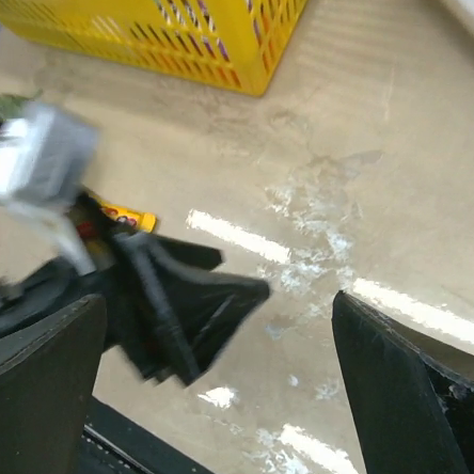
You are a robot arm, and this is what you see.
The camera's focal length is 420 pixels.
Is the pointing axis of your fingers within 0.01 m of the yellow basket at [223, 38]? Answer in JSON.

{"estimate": false}

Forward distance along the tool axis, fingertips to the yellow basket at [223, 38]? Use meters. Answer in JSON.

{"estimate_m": 0.276}

